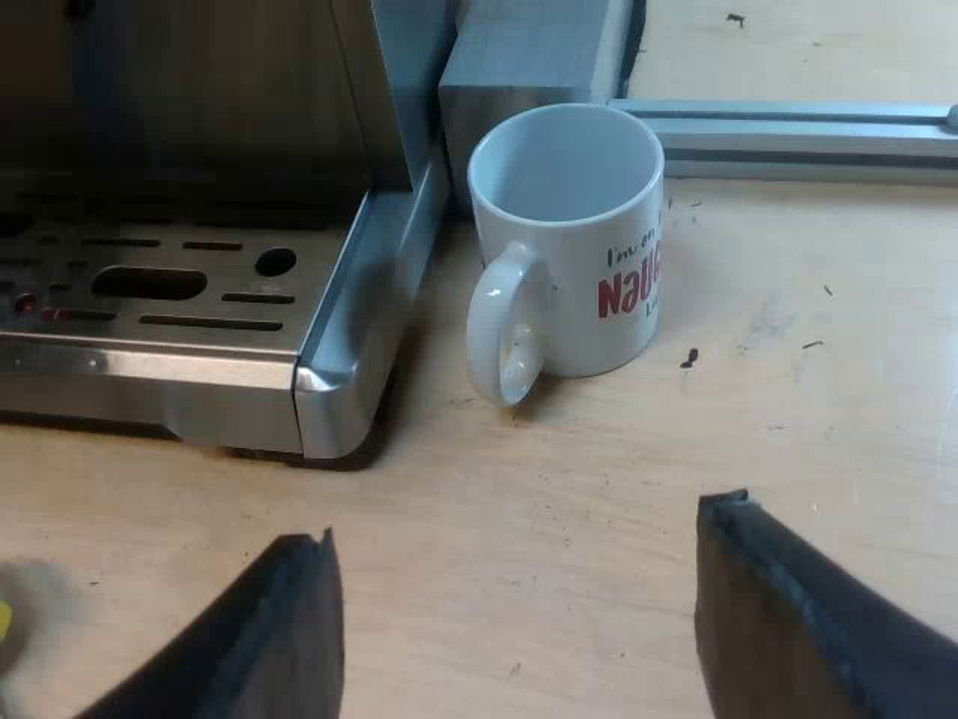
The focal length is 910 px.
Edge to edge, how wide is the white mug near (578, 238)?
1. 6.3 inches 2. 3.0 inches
2.

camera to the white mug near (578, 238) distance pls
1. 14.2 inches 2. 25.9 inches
1.

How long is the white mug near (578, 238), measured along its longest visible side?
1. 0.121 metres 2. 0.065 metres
1.

